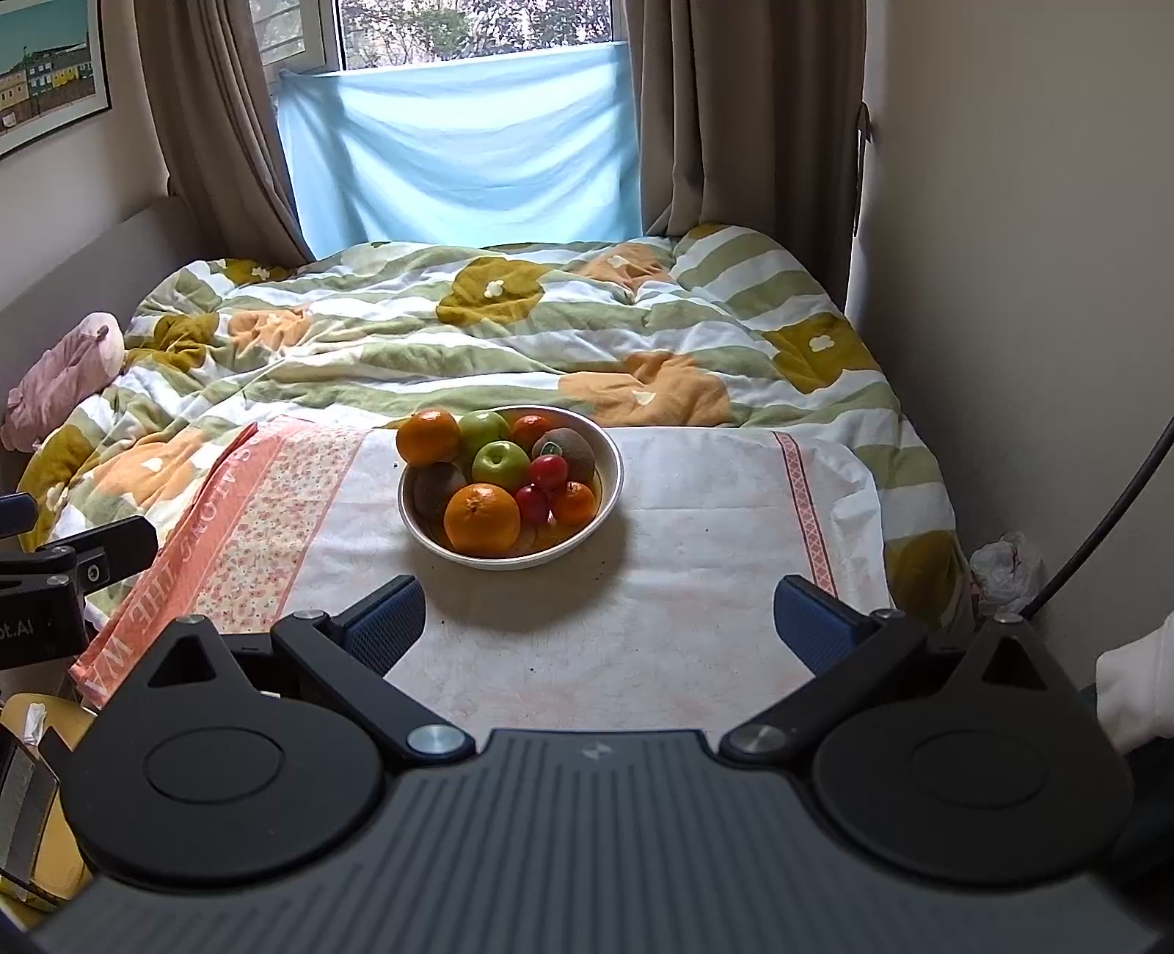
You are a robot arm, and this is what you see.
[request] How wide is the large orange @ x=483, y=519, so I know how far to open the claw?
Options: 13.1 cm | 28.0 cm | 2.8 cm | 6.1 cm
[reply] 6.1 cm
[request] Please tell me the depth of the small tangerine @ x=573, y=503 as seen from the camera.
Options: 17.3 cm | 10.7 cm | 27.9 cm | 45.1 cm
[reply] 45.1 cm
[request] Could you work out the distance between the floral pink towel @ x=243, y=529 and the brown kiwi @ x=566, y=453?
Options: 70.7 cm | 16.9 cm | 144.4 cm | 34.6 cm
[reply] 34.6 cm
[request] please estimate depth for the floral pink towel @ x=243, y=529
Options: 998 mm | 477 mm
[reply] 477 mm
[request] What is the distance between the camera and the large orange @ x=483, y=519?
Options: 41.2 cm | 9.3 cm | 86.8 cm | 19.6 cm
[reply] 41.2 cm
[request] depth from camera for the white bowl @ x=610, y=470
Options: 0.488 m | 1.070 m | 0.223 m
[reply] 0.488 m
